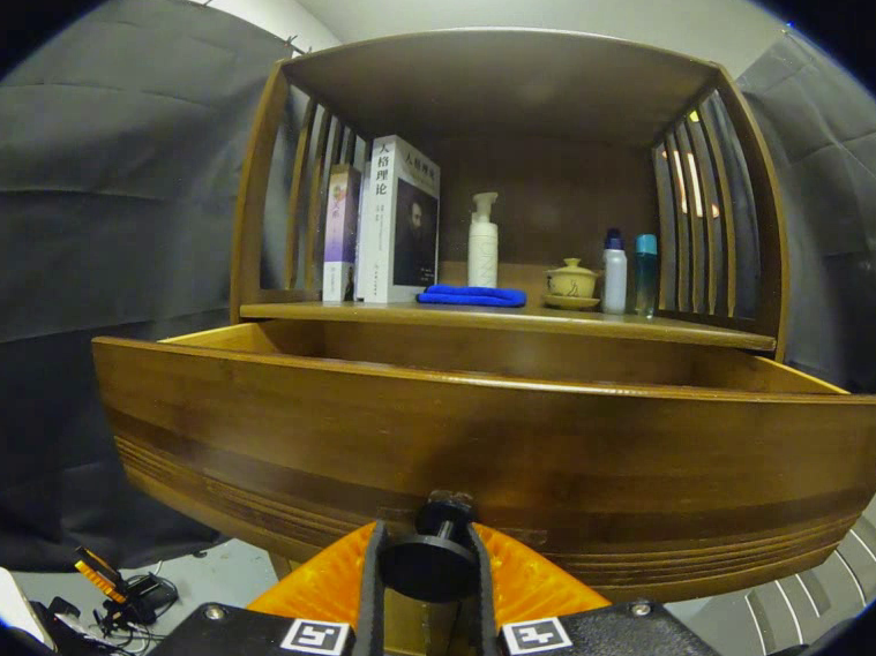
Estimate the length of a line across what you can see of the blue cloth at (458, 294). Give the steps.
Actual size ≈ 14.5 cm
Endpoints: (420, 293), (525, 298)
Size in the image = √((525 − 420)² + (298 − 293)²) = 105 px
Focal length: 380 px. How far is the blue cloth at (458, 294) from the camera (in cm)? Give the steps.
Distance = focal length × actual size ÷ size in the image = 380 × 14.5 ÷ 105 = 52.5 cm
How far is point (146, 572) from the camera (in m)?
0.65
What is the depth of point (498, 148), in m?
0.58
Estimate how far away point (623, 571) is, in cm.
14.5
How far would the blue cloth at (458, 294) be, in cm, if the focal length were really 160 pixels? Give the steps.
Distance = focal length × actual size ÷ size in the image = 160 × 14.5 ÷ 105 = 22.1 cm
